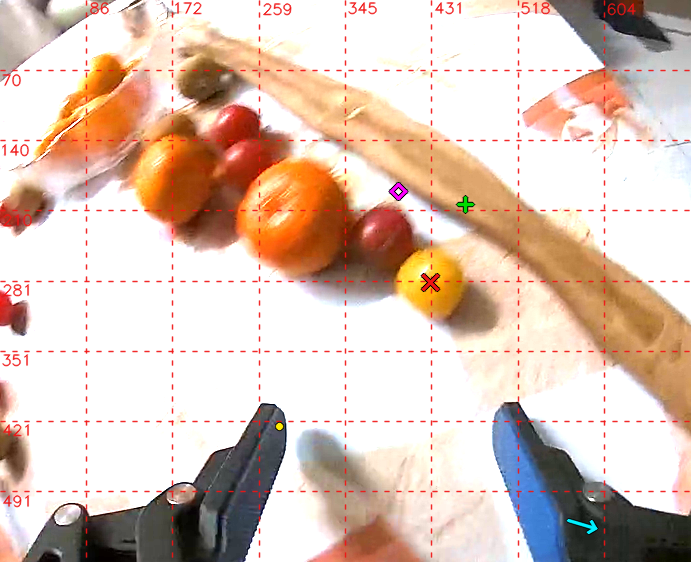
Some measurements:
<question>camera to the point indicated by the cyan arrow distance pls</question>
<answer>about 5.2 cm</answer>
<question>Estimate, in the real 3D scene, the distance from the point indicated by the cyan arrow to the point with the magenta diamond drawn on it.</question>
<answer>about 13.3 cm</answer>
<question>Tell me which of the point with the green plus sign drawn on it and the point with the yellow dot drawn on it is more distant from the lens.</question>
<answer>the point with the green plus sign drawn on it</answer>
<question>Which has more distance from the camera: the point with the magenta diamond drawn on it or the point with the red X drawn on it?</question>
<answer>the point with the magenta diamond drawn on it</answer>
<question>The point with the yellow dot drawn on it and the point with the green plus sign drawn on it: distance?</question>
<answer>about 9.5 cm</answer>
